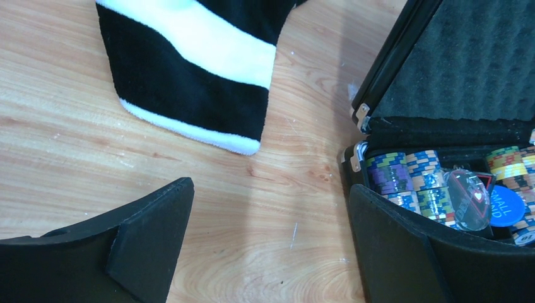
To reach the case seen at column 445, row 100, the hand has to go right.
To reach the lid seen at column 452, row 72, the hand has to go right.
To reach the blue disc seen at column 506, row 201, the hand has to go right.
